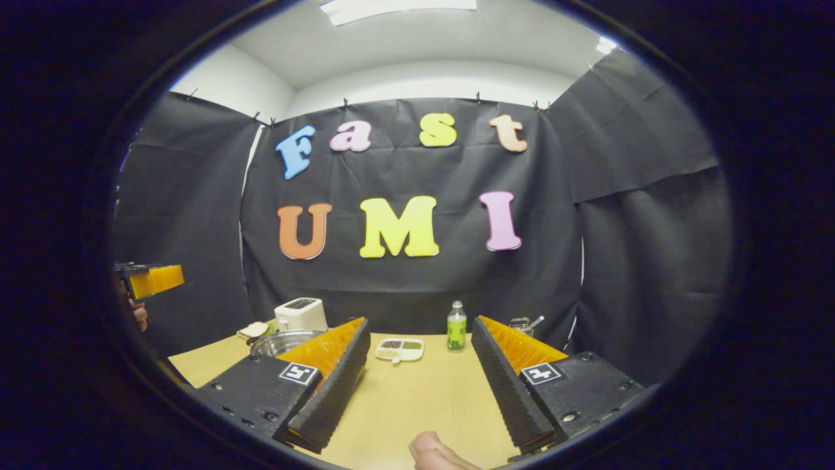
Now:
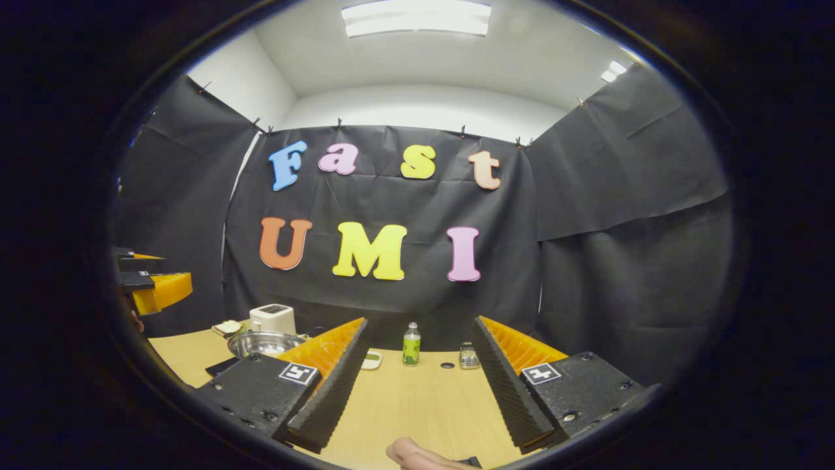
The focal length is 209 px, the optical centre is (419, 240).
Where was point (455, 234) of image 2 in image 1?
[488, 200]
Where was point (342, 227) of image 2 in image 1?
[364, 205]
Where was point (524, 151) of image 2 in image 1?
[543, 114]
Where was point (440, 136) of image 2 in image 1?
[456, 104]
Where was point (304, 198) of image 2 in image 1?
[320, 181]
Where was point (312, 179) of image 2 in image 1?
[326, 161]
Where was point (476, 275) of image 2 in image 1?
[517, 242]
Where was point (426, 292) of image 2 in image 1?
[466, 265]
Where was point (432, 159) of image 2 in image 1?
[451, 126]
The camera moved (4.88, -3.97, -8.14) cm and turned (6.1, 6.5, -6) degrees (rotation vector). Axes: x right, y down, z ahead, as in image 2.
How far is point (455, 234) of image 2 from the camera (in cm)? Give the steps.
Match in image 1: (488, 200)
Lens distortion: small
With the camera's turn undone = (488, 200) rotated by (-6.1, -6.5, 6) degrees = (464, 229)
Parallax in x = 464 − 455 = 9 px, too small to triangulate
Depth by eye ≈ 103.3 cm
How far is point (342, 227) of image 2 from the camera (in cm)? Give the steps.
Match in image 1: (364, 205)
Lens distortion: small
With the camera's turn undone = (364, 205) rotated by (-6.1, -6.5, 6) degrees = (342, 220)
Parallax in y = 220 − 227 = -7 px, too small to triangulate
Depth by eye ≈ 101.2 cm
